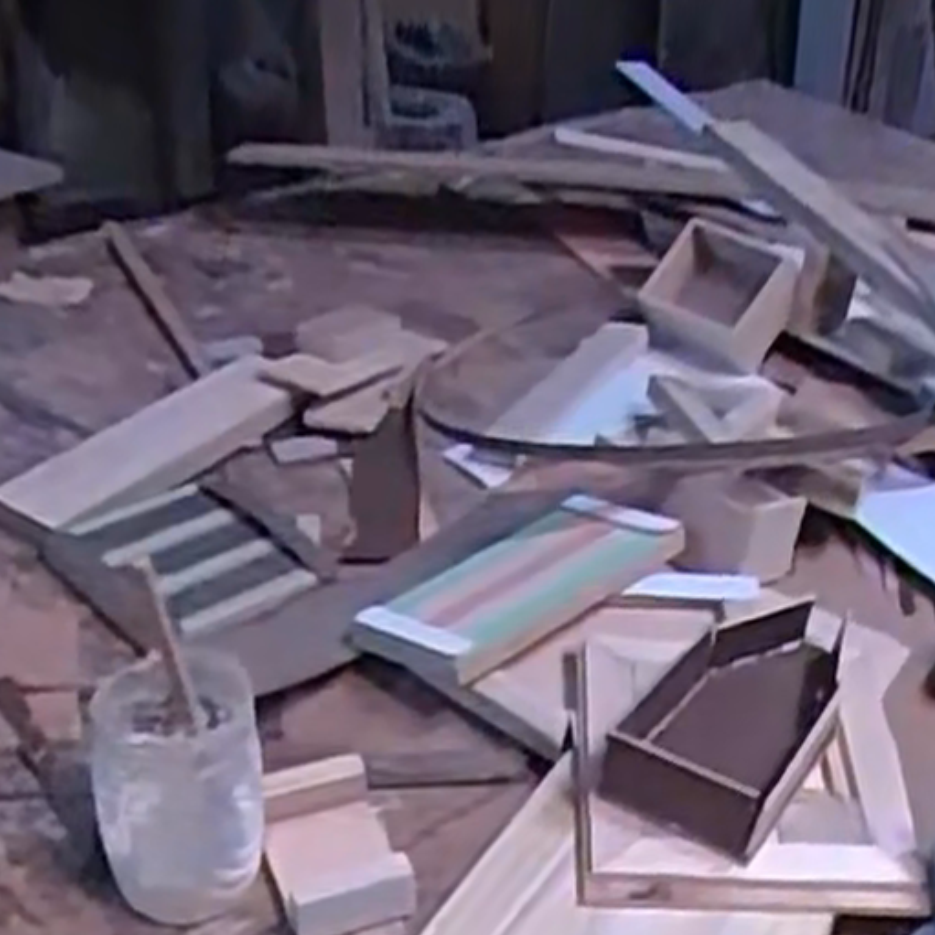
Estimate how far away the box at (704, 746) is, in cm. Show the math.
Endpoints: (809, 600), (662, 824)
Physical size ~ 12.4 cm
Size in pixels = sqrt((809 - 662)**2 + (824 - 600)**2) = 268 px
Focal length ~ 1470 px
Depth = focal length * physical size / size in pixels = 1470 * 12.4 / 268 = 68.0 cm
